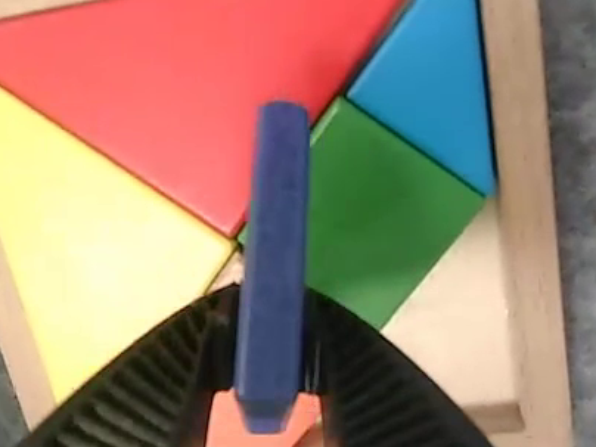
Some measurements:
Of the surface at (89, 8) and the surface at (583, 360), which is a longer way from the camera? The surface at (583, 360).
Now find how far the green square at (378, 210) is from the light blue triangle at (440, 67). 0.030 m.
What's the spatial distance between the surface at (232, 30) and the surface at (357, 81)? 0.025 m.
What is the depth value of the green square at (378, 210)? 0.132 m.
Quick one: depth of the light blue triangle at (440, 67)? 0.122 m.
